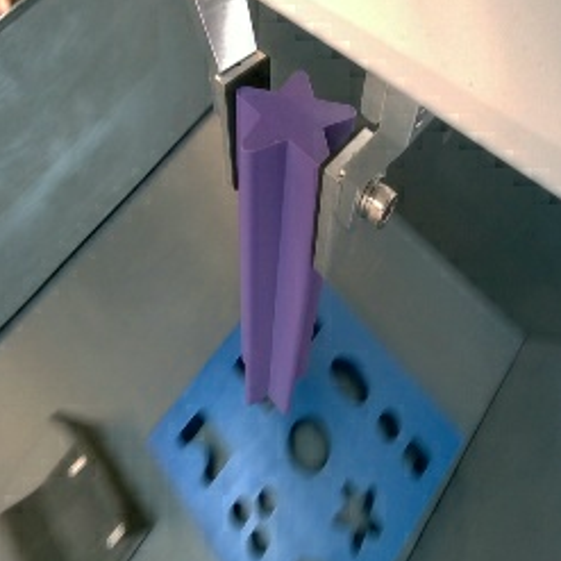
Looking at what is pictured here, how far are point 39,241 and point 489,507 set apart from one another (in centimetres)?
57.4

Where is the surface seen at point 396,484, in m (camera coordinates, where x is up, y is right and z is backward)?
(-0.148, 0.111, -0.344)

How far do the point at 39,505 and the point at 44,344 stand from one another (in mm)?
148

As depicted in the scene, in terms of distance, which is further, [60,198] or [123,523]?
[60,198]

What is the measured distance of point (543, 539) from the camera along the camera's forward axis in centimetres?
30.8

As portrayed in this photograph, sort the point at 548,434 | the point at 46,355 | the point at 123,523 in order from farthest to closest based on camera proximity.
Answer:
the point at 46,355 → the point at 548,434 → the point at 123,523

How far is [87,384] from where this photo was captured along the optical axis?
0.434 meters

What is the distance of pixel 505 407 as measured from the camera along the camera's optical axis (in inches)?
15.56

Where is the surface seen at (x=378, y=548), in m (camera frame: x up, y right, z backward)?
(-0.186, 0.090, -0.328)

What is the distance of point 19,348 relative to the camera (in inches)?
17.75

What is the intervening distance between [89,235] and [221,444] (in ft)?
0.957

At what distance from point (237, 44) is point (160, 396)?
369mm

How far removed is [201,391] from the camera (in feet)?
1.238

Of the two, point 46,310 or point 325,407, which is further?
point 46,310

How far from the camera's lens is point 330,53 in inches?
17.34

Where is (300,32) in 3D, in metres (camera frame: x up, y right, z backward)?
(0.241, 0.026, -0.456)

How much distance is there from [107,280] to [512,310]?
515mm

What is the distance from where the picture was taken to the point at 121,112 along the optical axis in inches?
19.42

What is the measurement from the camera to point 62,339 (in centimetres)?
45.2

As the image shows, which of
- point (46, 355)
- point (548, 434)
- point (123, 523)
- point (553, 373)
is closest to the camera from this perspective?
point (123, 523)

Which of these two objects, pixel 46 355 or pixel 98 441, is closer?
pixel 98 441

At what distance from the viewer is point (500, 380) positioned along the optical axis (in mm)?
418

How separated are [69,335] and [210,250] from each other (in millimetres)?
201
